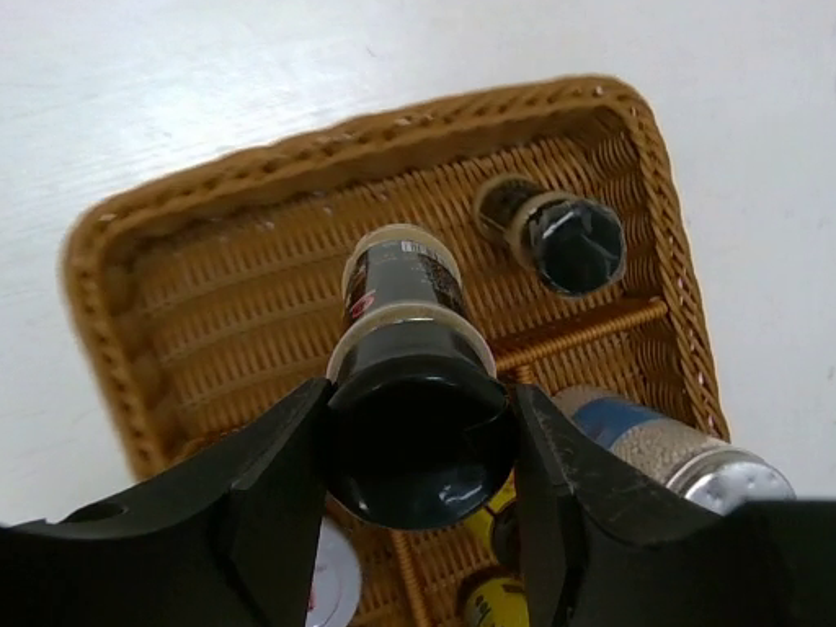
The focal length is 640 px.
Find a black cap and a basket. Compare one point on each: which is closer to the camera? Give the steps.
Black cap: at (575, 235), depth ≈ 26.5 cm
Basket: at (204, 270), depth ≈ 33.3 cm
Comparison: 26.5 < 33.3
Closer: black cap
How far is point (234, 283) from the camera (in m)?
0.34
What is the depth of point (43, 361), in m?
0.33
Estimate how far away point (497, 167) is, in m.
0.36
